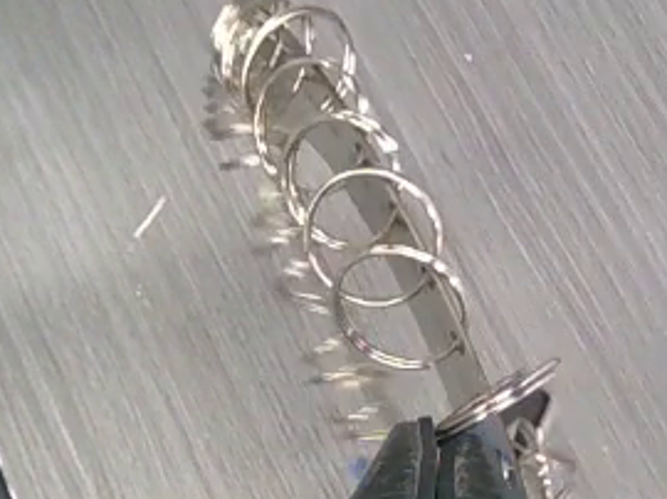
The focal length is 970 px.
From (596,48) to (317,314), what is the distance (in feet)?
0.723

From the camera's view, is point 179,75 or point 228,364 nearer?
point 228,364

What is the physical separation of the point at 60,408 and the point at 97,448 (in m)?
0.024

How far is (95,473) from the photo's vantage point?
1.394 ft

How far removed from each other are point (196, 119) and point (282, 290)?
9.6 cm

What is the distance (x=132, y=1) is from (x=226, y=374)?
19.7cm

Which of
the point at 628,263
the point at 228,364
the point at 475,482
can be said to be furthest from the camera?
the point at 628,263

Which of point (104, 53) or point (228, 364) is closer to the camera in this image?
point (228, 364)

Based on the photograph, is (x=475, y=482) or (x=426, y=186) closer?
(x=475, y=482)

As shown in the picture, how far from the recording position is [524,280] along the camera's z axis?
0.478m

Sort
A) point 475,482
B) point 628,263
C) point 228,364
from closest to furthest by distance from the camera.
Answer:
point 475,482 → point 228,364 → point 628,263

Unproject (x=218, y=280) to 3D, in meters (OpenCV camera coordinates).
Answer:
(-0.052, 0.015, 0.462)

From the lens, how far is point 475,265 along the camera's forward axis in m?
0.478

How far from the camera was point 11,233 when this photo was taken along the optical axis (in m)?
0.460

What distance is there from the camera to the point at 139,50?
49.9cm

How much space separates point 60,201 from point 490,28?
0.239m

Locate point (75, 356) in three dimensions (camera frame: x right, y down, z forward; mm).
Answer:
(-113, 48, 442)

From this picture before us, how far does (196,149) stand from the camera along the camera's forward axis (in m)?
0.484

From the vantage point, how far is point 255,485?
429 millimetres

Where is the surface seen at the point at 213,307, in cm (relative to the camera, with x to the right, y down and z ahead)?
(-5.4, 2.7, 45.6)

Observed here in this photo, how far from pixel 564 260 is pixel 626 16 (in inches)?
6.15

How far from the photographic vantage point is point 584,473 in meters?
0.446

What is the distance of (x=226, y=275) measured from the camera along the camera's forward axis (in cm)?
46.3
